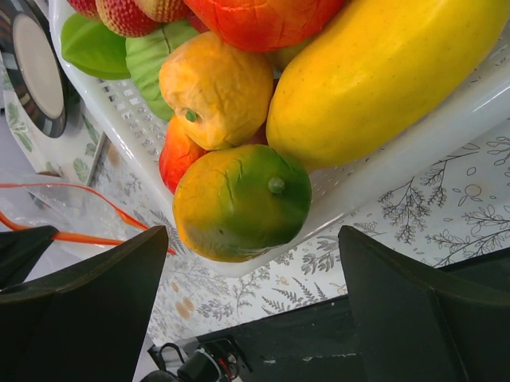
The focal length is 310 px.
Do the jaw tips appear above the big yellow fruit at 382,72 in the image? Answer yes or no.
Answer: No
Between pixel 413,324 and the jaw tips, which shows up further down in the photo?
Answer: Pixel 413,324
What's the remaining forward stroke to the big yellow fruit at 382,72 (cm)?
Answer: 1.8 cm
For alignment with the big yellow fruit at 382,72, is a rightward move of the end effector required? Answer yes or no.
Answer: Yes
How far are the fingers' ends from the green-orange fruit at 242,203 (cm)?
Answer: 3.1 cm
